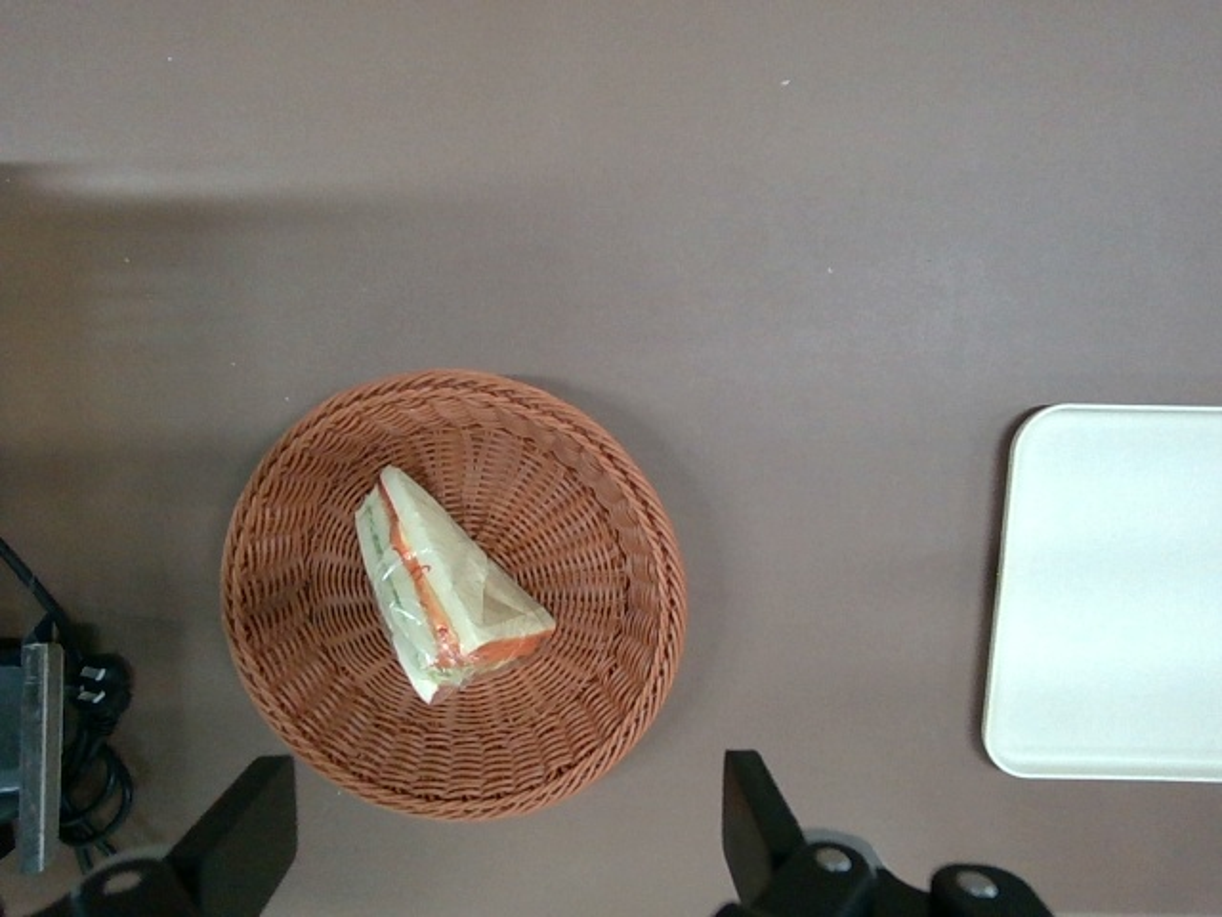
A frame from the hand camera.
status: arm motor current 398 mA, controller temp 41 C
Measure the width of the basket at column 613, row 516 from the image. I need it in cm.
29 cm

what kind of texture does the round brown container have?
woven, like wicker

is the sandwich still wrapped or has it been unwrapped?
still wrapped in clear plastic

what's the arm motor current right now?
398 mA

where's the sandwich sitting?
the sandwich is in the round wicker basket.

